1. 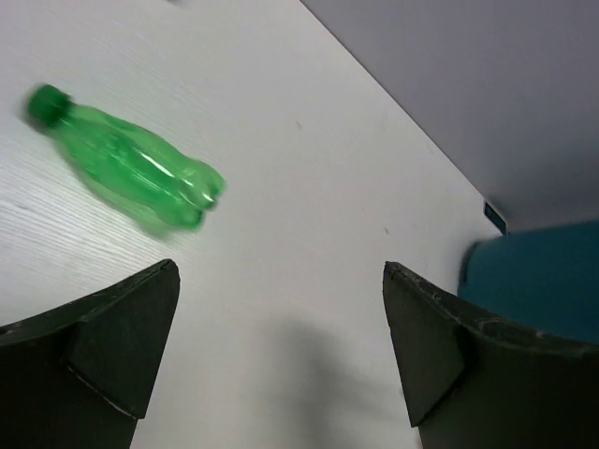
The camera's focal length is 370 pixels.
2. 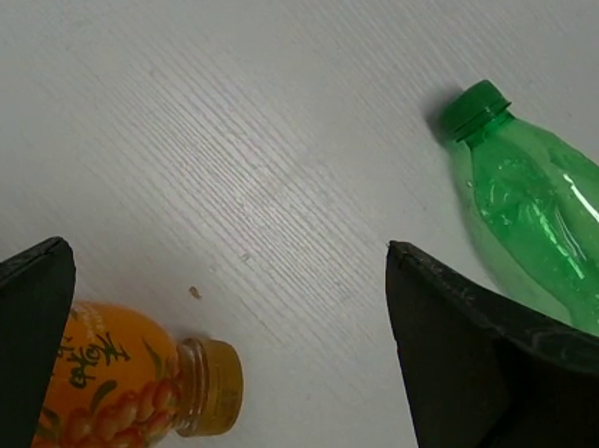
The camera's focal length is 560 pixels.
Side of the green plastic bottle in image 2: right.
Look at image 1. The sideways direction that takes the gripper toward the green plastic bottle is left.
